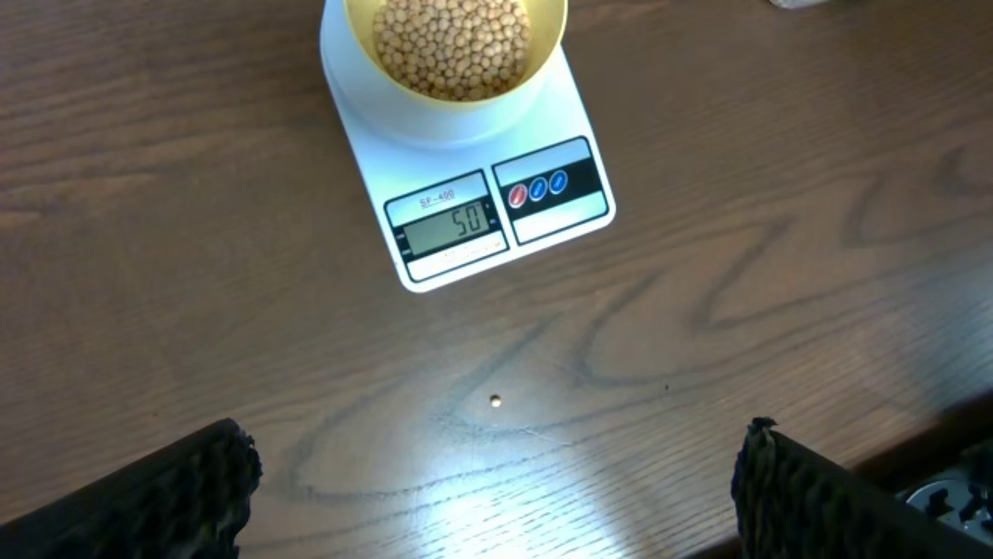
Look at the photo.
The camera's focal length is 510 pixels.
the scale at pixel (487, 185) L-R distance from jaws ... left 8 millimetres
fingertip centering move for the bowl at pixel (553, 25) ... right 30 millimetres / up 77 millimetres
camera-to-bowl distance ... 284 millimetres
depth to the scale ... 329 millimetres
